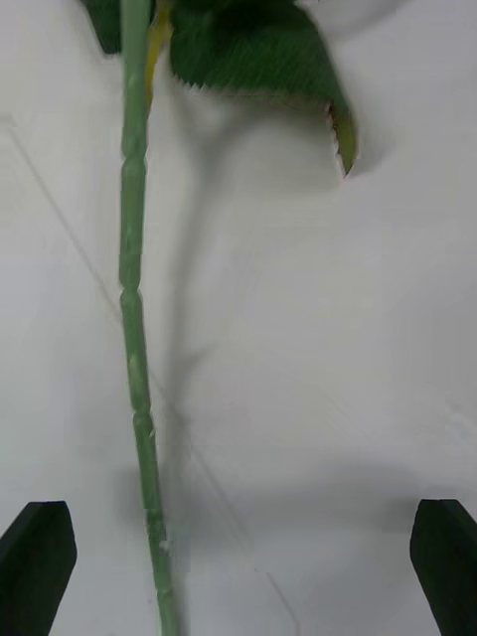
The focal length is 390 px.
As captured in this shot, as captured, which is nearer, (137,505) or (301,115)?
(301,115)

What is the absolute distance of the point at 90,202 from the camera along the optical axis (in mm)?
105

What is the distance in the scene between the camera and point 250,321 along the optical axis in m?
0.104

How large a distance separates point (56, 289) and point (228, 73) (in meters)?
0.074

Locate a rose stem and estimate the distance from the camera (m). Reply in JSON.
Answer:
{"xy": [135, 329], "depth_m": 0.110}

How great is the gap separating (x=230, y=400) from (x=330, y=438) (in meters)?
0.029

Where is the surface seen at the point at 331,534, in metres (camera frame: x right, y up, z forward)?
(0.029, -0.063, 0.113)

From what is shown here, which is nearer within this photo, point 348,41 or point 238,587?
point 348,41

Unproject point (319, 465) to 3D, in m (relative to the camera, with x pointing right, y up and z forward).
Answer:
(0.024, -0.041, 0.109)

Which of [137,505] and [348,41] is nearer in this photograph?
[348,41]

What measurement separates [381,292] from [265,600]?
0.339 feet

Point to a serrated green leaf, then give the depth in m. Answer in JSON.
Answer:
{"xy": [262, 61], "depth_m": 0.077}

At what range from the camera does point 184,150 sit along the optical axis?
0.319 feet

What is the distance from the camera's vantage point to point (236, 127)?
0.094 m

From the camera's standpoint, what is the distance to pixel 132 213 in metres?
0.101

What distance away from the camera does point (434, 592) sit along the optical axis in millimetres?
86

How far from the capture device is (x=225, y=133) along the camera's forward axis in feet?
0.311

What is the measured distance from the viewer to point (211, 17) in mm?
76

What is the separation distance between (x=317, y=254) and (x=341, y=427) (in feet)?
0.154
